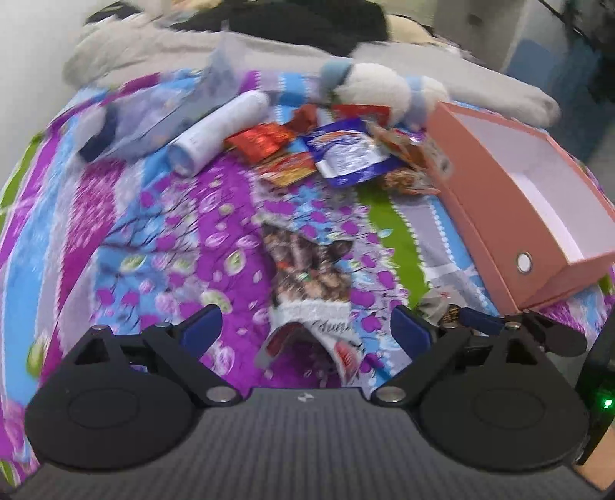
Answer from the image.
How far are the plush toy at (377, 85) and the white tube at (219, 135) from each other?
288 millimetres
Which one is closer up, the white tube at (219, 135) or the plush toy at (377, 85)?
The white tube
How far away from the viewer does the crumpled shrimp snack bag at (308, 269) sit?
249 millimetres
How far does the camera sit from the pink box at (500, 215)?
281 millimetres
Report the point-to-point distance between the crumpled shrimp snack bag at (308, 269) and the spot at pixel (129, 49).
759 millimetres
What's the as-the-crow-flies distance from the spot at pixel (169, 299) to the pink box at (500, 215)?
366 millimetres
